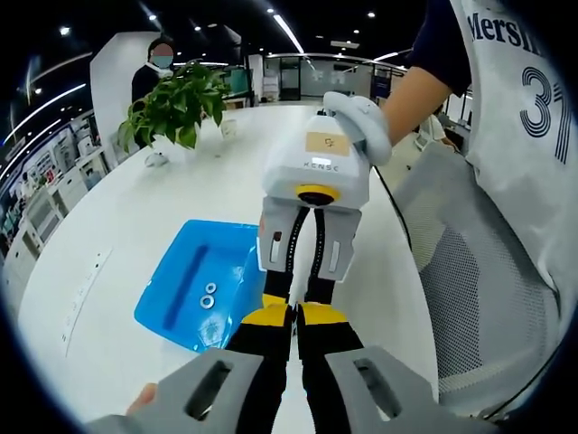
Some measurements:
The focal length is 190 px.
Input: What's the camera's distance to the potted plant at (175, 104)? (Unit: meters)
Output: The camera is 0.365 meters from the potted plant at (175, 104).
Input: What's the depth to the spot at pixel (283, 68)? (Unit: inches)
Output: I'd estimate 198.0 inches.
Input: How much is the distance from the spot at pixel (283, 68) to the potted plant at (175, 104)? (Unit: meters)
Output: It comes to 6.680 meters.
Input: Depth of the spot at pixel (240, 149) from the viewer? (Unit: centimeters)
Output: Roughly 61.5 centimeters from the viewpoint.
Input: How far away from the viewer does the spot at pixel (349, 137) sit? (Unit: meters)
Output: The depth is 0.107 meters.
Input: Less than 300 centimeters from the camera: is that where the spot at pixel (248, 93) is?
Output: yes
